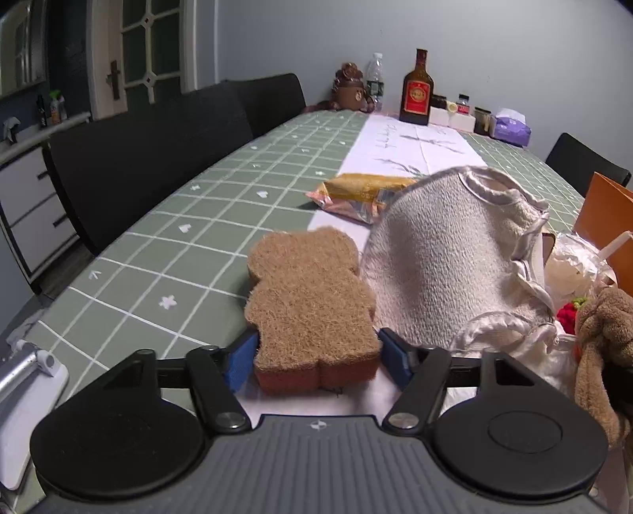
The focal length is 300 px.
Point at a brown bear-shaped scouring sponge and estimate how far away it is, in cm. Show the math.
Location: (311, 309)
Endpoints: (246, 317), (374, 300)
Apparent size = √((374 - 246)² + (317 - 300)²) = 129 px
Real size ≈ 7.3 cm
Distance from the camera = focal length · real size / apparent size = 300 · 7.3 / 129 = 17.0 cm
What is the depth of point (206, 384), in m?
0.076
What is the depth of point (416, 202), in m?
0.198
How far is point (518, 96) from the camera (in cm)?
77.8
